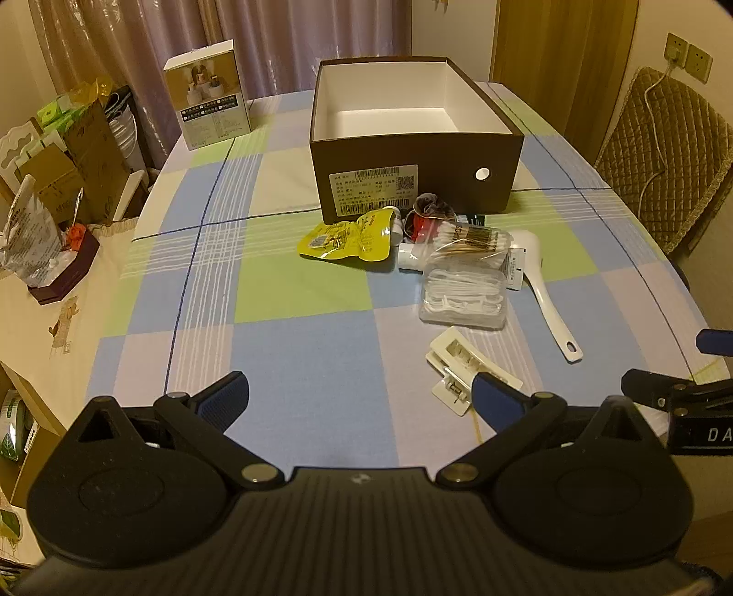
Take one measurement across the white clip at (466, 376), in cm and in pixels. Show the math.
Real span ≈ 5.5 cm
Edge pixels: (444, 403), (484, 355)
Span in the image = √((484 - 444)² + (403 - 355)²) = 62 px
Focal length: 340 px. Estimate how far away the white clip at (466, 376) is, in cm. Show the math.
Distance = focal length × real span / span in the image = 340 × 5.5 / 62 = 30.2 cm
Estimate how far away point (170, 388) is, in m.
0.304
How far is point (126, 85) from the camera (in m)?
1.140
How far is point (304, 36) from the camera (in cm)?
123.8
